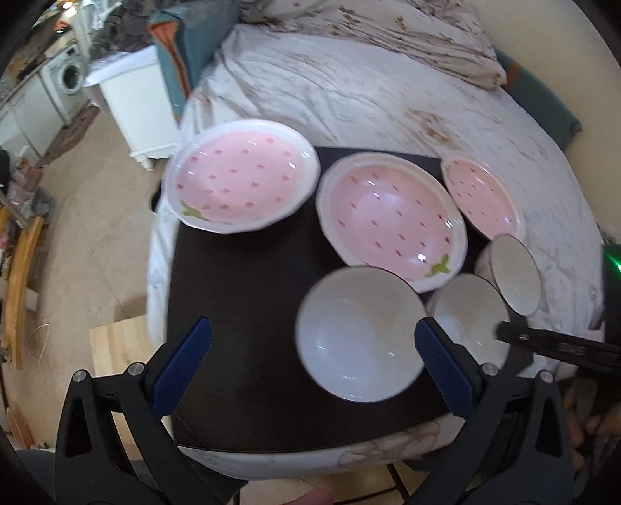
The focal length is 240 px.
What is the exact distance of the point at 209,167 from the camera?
0.301 metres

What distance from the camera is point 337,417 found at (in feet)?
0.632

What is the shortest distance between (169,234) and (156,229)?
0.031 meters

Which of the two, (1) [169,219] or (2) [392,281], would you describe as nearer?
(2) [392,281]

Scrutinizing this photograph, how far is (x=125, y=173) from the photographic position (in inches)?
34.17

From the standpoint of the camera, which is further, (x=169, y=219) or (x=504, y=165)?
(x=504, y=165)

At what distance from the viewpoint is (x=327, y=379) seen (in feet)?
0.526

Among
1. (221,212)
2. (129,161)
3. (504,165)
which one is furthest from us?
(129,161)

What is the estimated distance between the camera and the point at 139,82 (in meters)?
0.467

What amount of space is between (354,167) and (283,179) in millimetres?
98

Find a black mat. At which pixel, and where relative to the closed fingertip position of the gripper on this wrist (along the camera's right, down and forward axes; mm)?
(241, 310), offset (-73, 28, 102)

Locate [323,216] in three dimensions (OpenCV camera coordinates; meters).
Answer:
(0.012, -0.036, 0.256)

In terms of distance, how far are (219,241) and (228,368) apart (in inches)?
5.61

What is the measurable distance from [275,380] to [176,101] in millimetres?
588

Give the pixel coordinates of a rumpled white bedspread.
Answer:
(349,97)

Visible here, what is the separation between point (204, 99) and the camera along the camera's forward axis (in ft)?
1.234

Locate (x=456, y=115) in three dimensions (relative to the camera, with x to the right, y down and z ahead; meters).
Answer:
(0.375, -0.350, 0.468)

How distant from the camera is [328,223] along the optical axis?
25.6cm

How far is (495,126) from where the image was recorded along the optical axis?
49.5 centimetres
